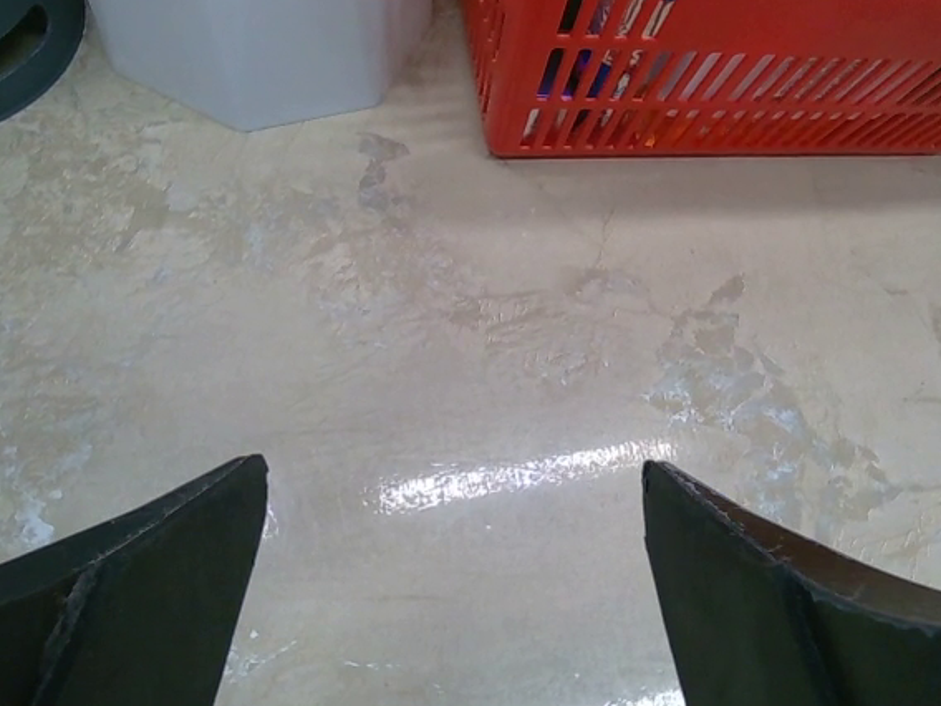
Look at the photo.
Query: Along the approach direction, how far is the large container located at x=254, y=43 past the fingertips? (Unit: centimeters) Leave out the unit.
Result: 27.6
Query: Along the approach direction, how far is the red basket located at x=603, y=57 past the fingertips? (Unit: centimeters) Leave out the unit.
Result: 25.5
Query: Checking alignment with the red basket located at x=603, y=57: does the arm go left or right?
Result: right
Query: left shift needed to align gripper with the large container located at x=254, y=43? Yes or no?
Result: yes
